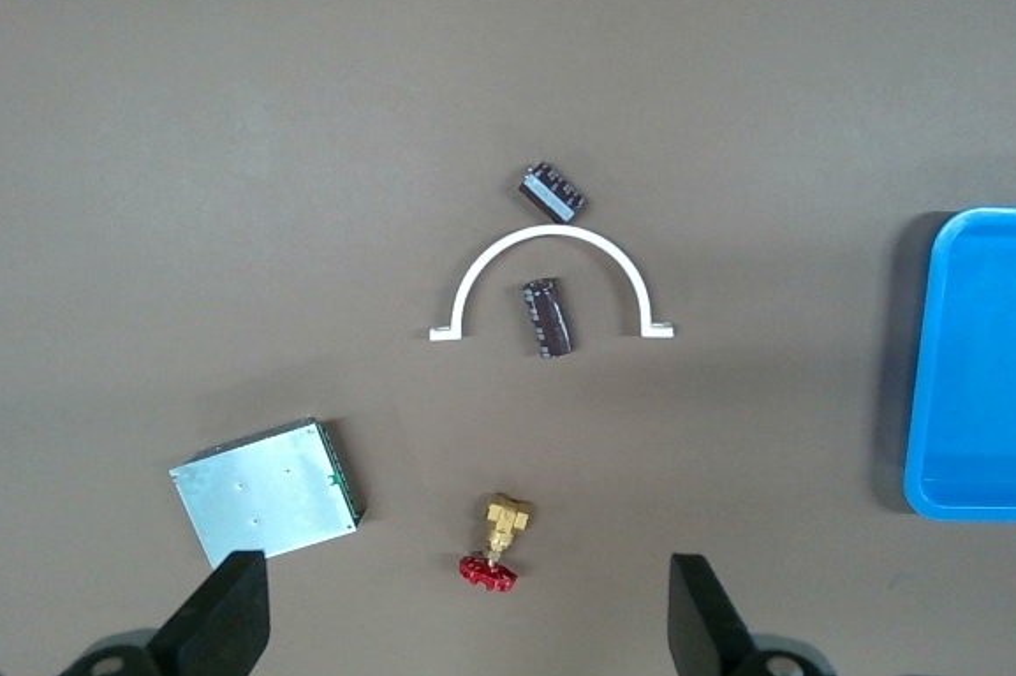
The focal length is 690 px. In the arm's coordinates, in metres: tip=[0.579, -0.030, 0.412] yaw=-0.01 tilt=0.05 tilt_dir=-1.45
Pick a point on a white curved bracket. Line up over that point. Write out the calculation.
White curved bracket: at (652, 330)
Spot straight below the gripper: (496, 340)
Error right in the picture ~ 0.127 m
Error up in the picture ~ 0.010 m
Picture right, in the arm's axes = (cos(yaw), sin(yaw)) = (cos(-0.01), sin(-0.01)) = (1.000, -0.010)
Picture up, in the arm's axes = (-sin(yaw), cos(yaw)) = (0.010, 1.000)
Move = error right * picture right + error up * picture up = 0.127 * (1.000, -0.010) + 0.010 * (0.010, 1.000) = (0.127, 0.009) m
New position = tip + move = (0.579, -0.030) + (0.127, 0.009) = (0.706, -0.021) m
Length of the move = sqrt(0.127**2 + 0.009**2) = 0.127 m
Already lined up (within 0.02 m)? 0.127 >= 0.02, so no
